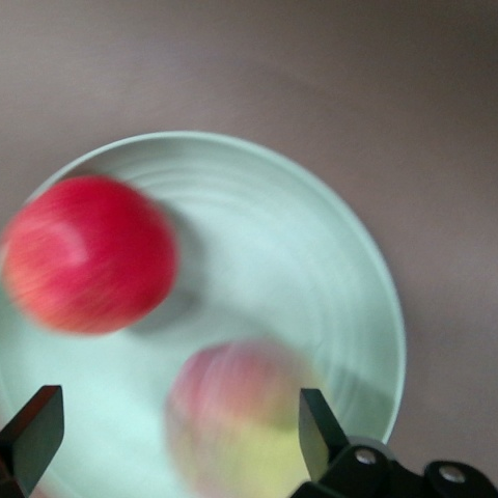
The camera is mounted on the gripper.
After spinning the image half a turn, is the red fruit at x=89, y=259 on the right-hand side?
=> yes
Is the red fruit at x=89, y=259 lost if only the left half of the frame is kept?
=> no
